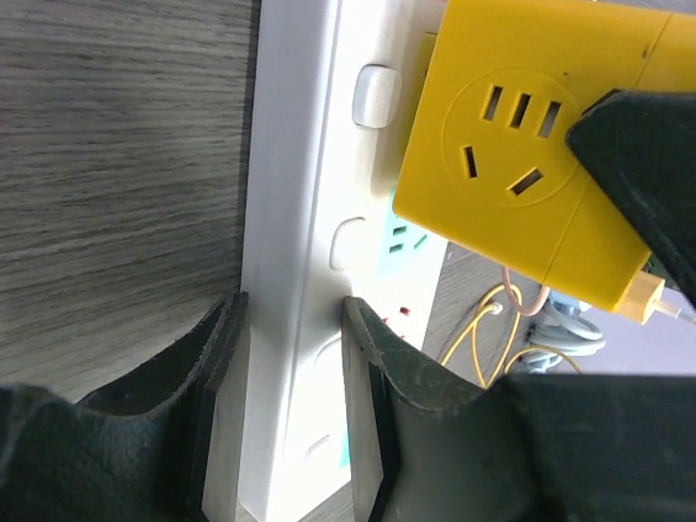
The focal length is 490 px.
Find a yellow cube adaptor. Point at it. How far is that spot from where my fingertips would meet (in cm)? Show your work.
Where the fingertips would meet: pixel (292, 305), depth ~ 14.9 cm
Yellow cube adaptor: pixel (492, 176), depth ~ 11.0 cm
Forward = object depth - fingertip depth = 11.0 - 14.9 = -3.9 cm
Right of the fingertips ~ 4.6 cm
Down from the fingertips ~ -3.4 cm
Straight-line distance = sqrt(forward**2 + right**2 + down**2) = sqrt((-3.9)**2 + 4.6**2 + (-3.4)**2) = 6.9 cm
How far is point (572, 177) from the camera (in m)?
0.099
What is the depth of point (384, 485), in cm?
6.8
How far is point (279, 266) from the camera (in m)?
0.129
